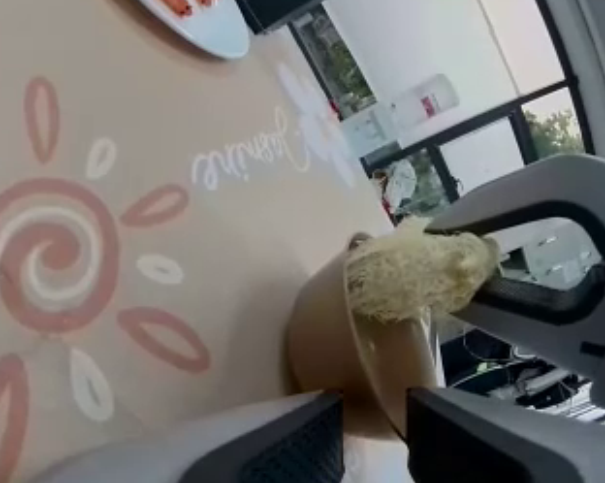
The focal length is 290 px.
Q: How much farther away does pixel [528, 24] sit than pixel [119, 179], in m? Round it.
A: 1.7 m
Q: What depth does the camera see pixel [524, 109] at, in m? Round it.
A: 2.1 m
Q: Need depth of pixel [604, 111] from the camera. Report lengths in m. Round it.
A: 1.7 m
